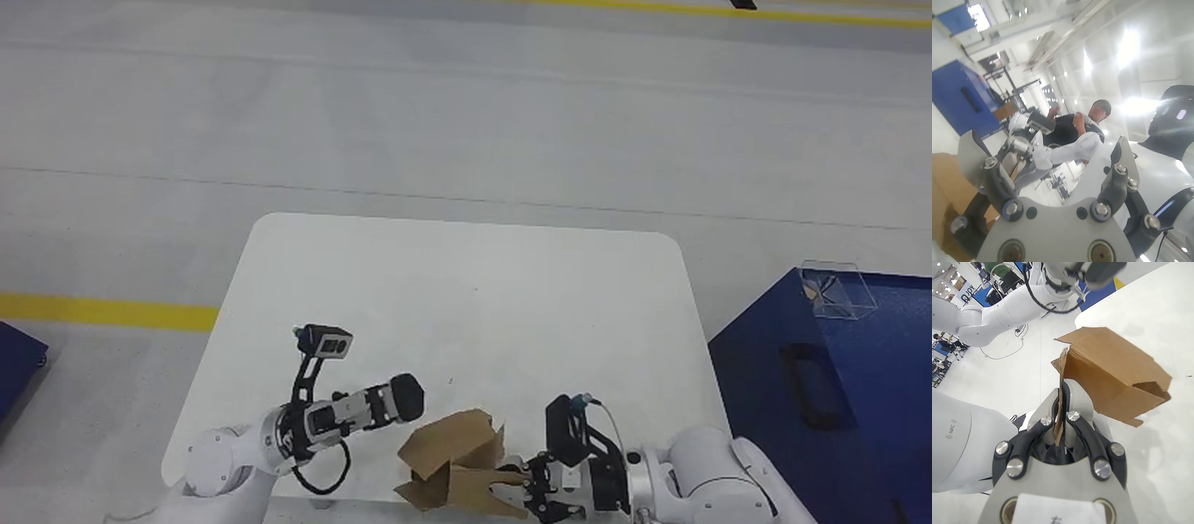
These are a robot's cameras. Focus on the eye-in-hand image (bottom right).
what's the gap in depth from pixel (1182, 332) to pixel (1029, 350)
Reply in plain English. by 180.3 cm
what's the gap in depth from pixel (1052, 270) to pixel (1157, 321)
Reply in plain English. by 18.1 cm
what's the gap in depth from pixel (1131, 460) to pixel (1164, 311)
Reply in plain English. by 9.2 cm
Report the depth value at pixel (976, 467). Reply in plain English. Maybe 25.6 cm.
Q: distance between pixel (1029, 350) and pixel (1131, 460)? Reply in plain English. That's roughly 219.5 cm.
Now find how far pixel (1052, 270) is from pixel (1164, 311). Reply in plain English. Best guess: 38.9 cm.
